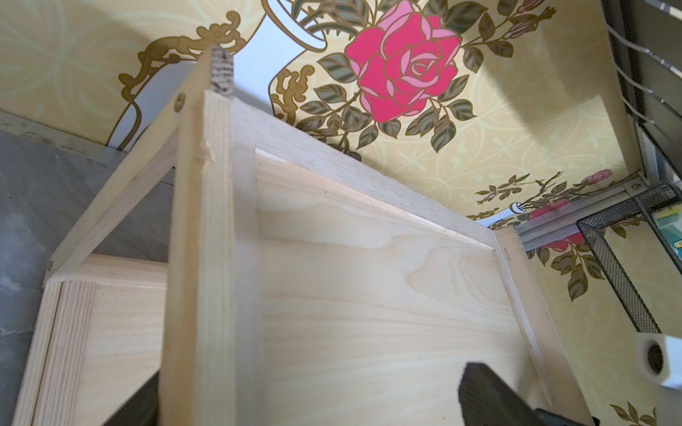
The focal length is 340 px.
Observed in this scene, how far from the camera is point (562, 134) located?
481 millimetres

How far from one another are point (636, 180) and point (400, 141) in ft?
1.593

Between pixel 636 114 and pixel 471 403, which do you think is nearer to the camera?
pixel 471 403

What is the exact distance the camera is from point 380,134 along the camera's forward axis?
1.321 feet

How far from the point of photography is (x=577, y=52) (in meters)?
0.355

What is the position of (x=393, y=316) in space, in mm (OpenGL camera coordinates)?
(24, -45, -164)

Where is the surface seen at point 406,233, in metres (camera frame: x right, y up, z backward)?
(0.037, -0.010, -0.201)

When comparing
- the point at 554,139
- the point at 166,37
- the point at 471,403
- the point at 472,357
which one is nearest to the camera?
the point at 471,403

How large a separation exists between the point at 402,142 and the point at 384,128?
0.038m

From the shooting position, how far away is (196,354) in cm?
7.0

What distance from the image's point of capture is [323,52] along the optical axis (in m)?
0.290

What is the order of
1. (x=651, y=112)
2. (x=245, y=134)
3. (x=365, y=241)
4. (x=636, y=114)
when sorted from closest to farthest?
(x=245, y=134) < (x=365, y=241) < (x=651, y=112) < (x=636, y=114)

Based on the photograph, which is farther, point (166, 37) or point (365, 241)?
point (166, 37)

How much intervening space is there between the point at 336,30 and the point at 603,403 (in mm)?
733

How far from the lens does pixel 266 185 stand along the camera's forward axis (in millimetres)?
124

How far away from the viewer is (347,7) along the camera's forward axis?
0.260 metres

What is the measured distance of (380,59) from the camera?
0.310m

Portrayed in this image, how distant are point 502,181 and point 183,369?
581mm

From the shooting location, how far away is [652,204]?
568 millimetres

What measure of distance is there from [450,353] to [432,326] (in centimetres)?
1.8

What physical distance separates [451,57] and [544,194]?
1.382 ft

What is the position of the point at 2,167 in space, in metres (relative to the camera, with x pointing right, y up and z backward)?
(-0.258, 0.032, -0.239)

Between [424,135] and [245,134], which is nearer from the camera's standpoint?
[245,134]
